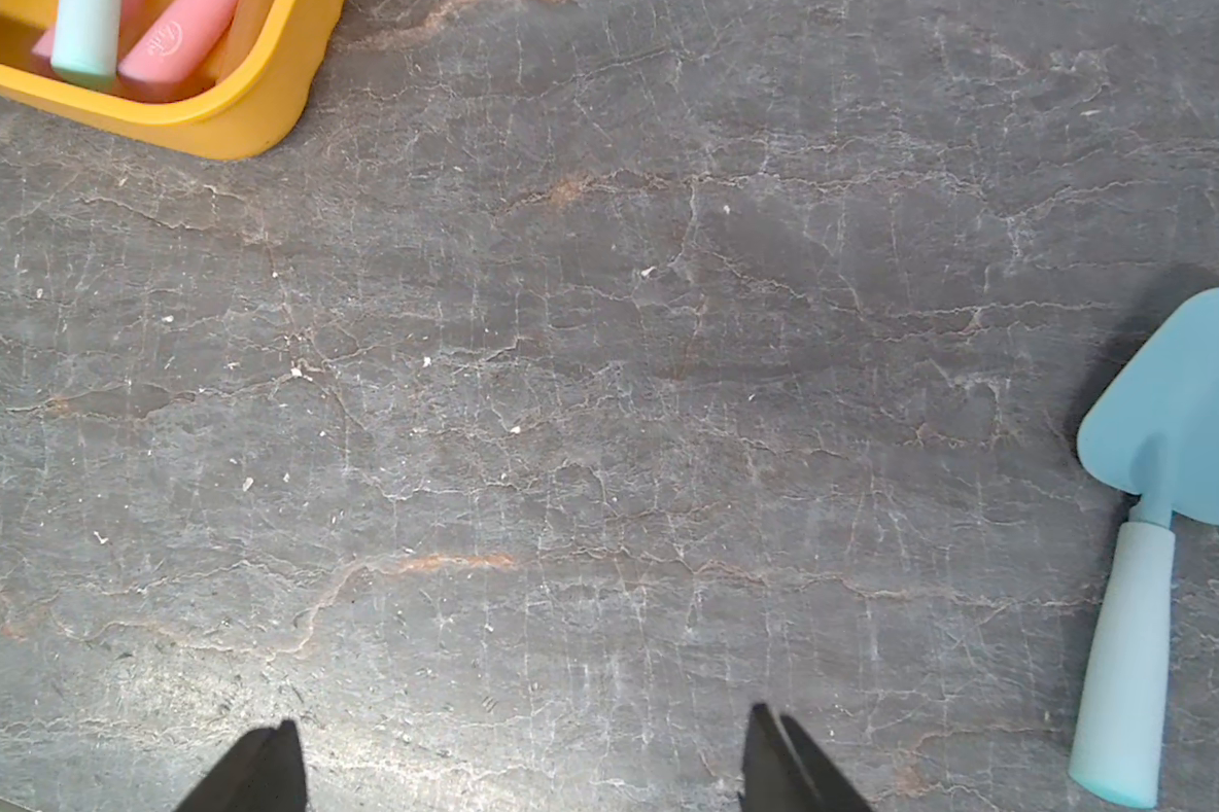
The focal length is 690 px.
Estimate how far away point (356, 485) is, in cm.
32.8
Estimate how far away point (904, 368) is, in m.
0.318
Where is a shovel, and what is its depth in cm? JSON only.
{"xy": [1179, 423], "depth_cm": 29.3}
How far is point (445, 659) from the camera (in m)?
0.314
